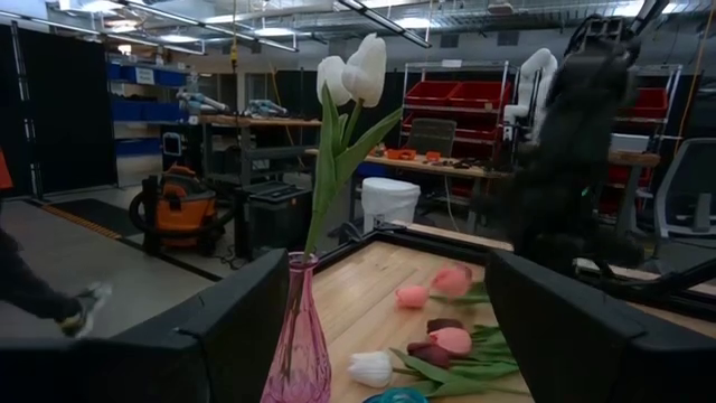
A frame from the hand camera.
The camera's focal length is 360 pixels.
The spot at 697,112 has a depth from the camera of 3.28 m.
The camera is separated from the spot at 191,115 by 3.65 m.
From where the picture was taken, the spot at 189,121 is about 3.66 m away.
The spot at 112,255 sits 2.62 m from the camera.
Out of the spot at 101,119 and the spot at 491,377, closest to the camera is the spot at 491,377.
